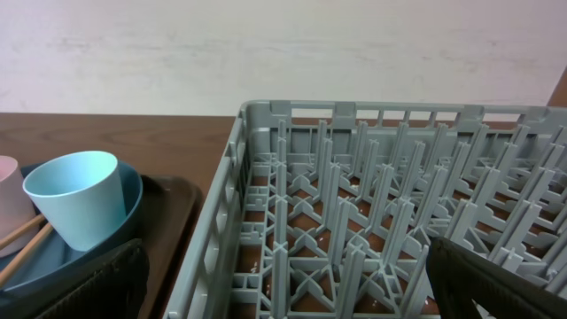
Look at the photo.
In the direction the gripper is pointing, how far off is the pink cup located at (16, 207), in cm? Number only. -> 15.7
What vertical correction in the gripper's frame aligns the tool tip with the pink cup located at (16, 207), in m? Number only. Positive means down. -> 0.087
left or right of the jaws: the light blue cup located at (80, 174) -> left
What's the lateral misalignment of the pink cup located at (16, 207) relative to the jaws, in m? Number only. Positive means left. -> 0.256
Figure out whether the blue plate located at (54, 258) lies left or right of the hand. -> left
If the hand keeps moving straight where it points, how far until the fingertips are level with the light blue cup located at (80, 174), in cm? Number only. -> 19.2
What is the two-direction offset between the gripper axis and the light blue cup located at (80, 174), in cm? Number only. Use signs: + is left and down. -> 21.2, 6.8
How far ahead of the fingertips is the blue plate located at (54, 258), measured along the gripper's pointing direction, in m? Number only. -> 0.145
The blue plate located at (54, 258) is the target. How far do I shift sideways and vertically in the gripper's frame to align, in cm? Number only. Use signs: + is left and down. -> 22.9, 14.0
